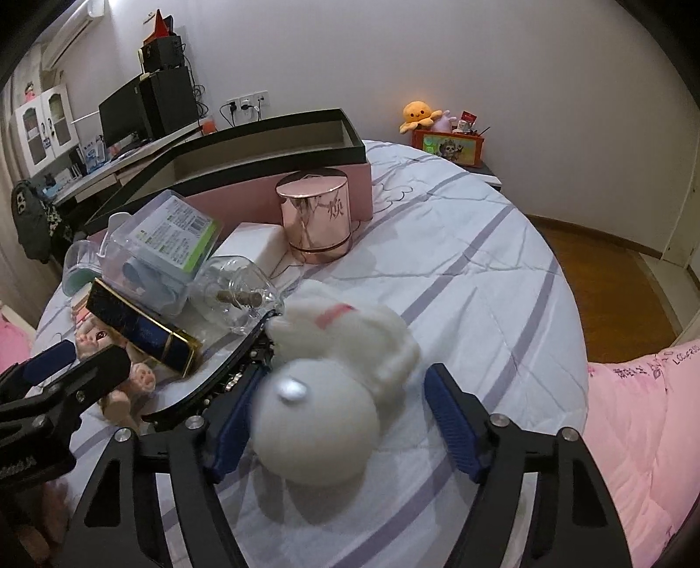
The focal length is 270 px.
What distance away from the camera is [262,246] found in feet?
0.537

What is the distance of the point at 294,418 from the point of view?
76 mm

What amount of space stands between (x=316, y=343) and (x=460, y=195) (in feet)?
0.677

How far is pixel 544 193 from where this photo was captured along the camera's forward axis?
48.72 inches

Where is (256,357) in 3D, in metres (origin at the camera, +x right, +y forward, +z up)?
(-0.040, 0.115, -0.026)

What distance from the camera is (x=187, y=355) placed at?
12.2 centimetres

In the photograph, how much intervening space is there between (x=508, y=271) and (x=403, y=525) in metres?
0.157

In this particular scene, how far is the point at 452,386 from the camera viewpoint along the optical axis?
0.089m

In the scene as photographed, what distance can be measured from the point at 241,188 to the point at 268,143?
9.04 inches

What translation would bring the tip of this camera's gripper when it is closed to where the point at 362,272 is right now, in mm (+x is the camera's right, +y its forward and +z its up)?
(9, 35, 53)

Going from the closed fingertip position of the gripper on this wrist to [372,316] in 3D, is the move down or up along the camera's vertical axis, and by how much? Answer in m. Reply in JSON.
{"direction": "up", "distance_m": 0.030}

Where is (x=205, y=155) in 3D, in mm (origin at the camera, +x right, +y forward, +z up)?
(-218, 338, 227)

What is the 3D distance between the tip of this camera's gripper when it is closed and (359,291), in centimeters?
4.8

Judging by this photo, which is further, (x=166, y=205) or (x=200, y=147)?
(x=200, y=147)

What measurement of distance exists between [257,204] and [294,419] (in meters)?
0.164

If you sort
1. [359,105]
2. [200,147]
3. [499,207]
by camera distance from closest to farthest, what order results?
[499,207], [200,147], [359,105]

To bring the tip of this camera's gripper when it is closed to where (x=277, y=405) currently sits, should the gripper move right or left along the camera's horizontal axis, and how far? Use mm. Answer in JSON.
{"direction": "left", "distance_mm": 22}

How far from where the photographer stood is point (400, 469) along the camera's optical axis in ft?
0.287

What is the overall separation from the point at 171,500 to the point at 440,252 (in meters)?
0.208

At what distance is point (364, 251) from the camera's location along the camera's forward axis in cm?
17.8

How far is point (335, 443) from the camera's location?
75 mm

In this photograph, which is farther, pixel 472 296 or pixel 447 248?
pixel 447 248

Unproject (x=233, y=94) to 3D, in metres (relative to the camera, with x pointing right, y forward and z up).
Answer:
(-0.600, 1.054, 1.112)

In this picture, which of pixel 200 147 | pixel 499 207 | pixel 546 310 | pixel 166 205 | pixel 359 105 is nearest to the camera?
pixel 546 310

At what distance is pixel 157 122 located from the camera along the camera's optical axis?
2.840 feet

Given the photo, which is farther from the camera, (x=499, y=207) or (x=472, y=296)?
(x=499, y=207)

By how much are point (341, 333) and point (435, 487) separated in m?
0.072
